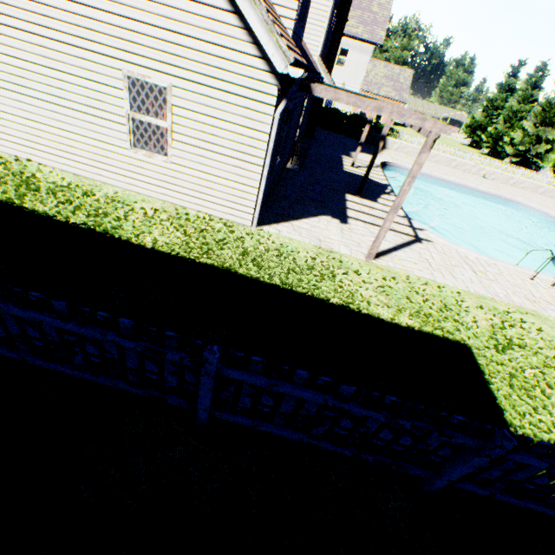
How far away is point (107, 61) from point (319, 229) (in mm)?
5897

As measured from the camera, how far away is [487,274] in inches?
322

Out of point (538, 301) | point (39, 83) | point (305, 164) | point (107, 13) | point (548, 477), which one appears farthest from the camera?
point (305, 164)

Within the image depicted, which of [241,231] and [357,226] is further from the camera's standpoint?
[357,226]

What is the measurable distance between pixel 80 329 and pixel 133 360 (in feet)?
1.83

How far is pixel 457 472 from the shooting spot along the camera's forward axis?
9.12 ft

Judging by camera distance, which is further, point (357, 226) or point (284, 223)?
point (357, 226)

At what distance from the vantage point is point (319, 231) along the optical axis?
779 centimetres

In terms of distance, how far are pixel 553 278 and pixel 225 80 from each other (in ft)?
37.2

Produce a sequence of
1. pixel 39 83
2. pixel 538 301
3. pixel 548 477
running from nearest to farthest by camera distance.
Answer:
pixel 548 477 → pixel 39 83 → pixel 538 301

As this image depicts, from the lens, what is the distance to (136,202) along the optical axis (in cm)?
657

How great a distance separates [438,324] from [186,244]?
17.9ft

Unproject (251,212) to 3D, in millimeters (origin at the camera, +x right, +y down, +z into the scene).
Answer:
(-624, -1596, 6766)

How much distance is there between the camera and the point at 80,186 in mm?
6609

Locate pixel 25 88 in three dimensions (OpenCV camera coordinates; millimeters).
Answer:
(-5472, -4097, 6027)

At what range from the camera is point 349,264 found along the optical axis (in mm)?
6781

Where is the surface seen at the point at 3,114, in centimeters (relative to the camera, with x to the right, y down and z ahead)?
(-635, -377, 644)

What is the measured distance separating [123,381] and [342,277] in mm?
4569

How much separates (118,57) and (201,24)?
6.03ft

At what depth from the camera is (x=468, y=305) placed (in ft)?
21.9

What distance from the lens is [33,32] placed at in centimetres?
540

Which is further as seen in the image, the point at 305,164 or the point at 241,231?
the point at 305,164

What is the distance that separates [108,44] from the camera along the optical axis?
5305 millimetres
